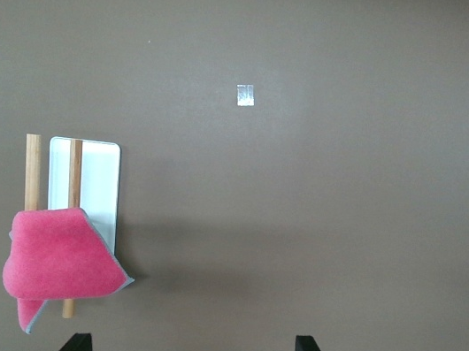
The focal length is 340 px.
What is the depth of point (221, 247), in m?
0.56
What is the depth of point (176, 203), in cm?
54.5
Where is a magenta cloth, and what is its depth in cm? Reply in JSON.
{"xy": [59, 261], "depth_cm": 43.0}
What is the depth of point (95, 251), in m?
0.45
